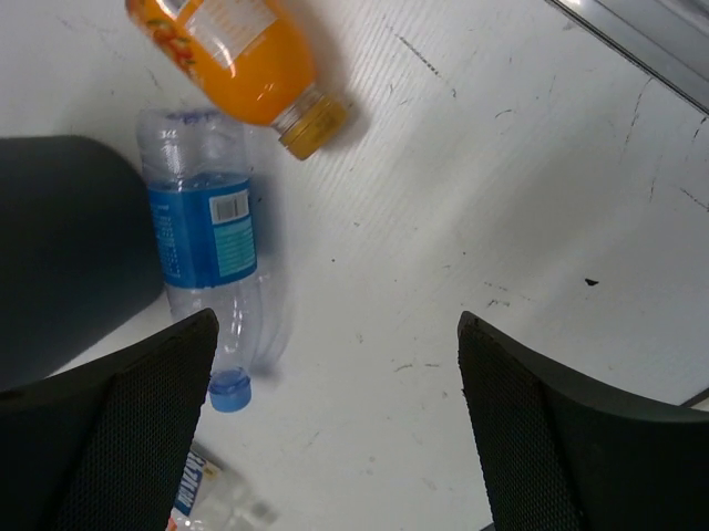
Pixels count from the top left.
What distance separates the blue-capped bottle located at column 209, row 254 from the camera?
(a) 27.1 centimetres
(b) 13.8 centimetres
a
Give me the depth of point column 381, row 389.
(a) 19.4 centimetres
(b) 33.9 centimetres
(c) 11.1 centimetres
b
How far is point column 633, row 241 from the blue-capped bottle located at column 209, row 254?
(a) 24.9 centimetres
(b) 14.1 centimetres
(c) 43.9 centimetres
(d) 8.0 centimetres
a
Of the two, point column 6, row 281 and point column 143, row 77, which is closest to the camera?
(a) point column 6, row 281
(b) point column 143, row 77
a
